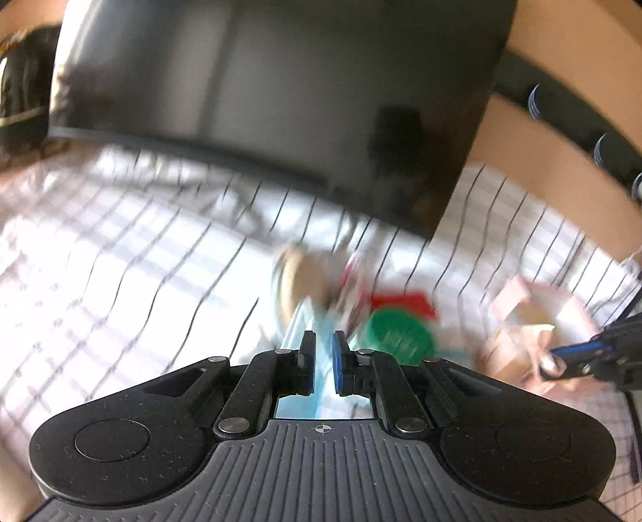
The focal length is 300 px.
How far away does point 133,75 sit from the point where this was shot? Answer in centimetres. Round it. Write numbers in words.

Thirty centimetres

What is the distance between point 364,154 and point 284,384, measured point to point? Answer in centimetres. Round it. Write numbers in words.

Twenty-eight centimetres

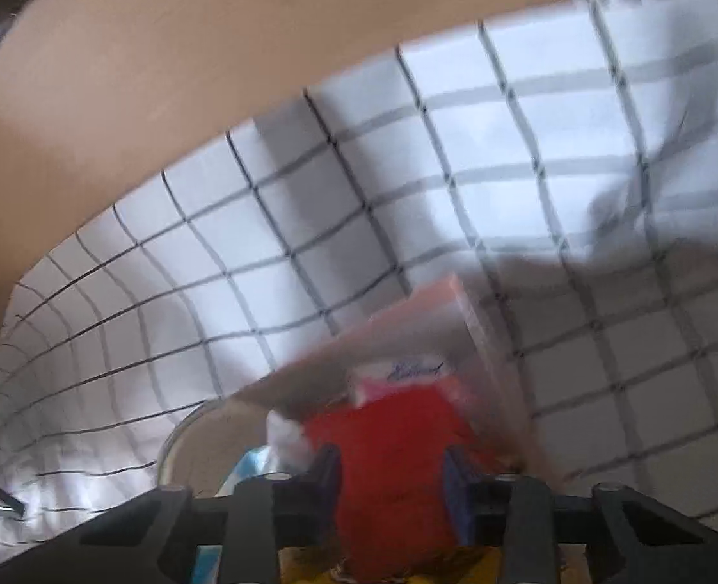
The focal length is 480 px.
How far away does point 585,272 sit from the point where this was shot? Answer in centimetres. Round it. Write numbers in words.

Twenty-two centimetres

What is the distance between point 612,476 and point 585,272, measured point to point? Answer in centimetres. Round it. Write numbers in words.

Ten centimetres

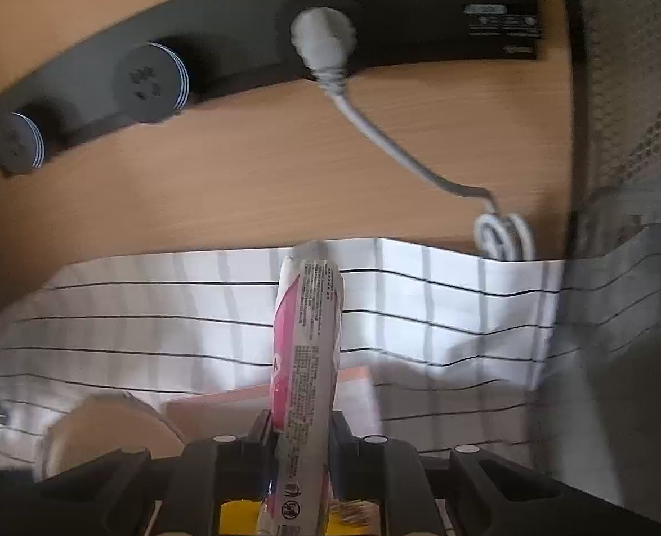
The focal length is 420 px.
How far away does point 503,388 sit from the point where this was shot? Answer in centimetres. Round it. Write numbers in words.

Thirty-three centimetres

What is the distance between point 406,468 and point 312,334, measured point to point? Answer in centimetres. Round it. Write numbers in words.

Five centimetres

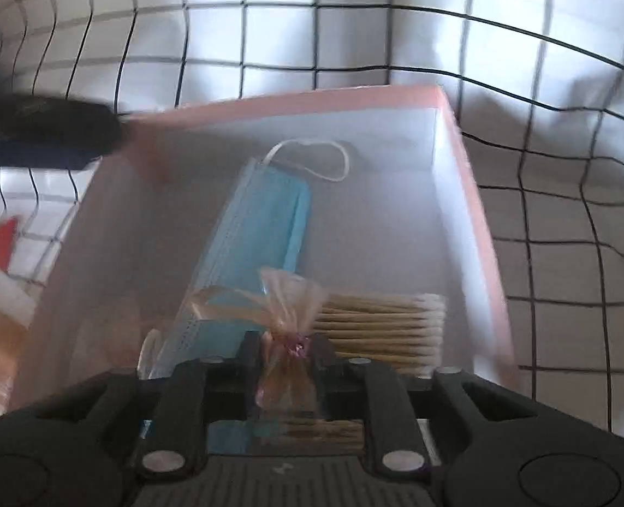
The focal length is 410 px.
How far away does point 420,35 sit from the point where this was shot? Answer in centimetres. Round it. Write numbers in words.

Twenty-one centimetres

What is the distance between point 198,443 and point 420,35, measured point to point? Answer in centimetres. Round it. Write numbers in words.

Twenty-three centimetres

